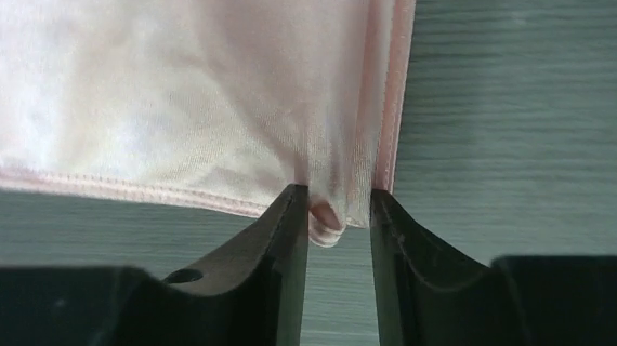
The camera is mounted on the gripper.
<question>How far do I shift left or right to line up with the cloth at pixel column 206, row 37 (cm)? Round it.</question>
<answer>My estimate is 4 cm left.</answer>
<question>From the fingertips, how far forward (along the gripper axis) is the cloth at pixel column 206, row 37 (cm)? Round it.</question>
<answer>Around 3 cm forward.</answer>
